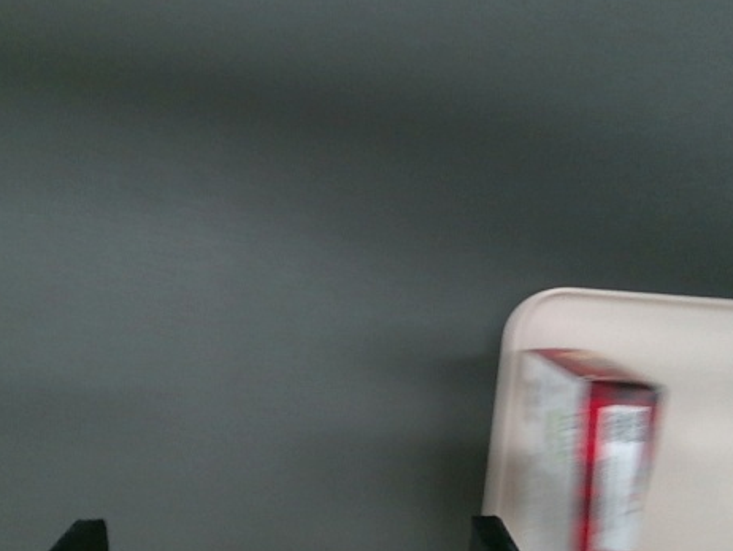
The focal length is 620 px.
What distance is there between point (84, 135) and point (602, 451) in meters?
0.366

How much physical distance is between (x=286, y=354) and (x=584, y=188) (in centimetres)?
21.9

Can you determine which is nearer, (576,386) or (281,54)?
(576,386)

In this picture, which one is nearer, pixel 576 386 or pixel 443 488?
pixel 576 386

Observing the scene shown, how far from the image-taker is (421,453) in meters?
0.407

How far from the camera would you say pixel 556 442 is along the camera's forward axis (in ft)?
1.188

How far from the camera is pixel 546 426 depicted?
0.377 metres

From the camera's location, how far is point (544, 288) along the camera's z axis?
404 millimetres

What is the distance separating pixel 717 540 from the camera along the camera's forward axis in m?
0.406

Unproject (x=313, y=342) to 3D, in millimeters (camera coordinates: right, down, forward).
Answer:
(-36, 44, 405)

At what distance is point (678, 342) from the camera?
40.3 centimetres

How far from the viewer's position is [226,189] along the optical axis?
401 mm

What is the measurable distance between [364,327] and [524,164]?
145 mm

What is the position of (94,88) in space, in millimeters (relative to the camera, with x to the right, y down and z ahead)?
(-177, -121, 399)

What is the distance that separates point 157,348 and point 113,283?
53 mm

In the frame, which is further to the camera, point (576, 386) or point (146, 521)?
point (146, 521)

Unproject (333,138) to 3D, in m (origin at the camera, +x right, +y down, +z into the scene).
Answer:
(-0.021, -0.086, 0.400)

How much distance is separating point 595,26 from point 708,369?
8.95 inches

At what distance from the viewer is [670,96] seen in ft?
1.312

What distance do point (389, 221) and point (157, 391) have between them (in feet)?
0.632

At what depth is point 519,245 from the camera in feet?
1.322
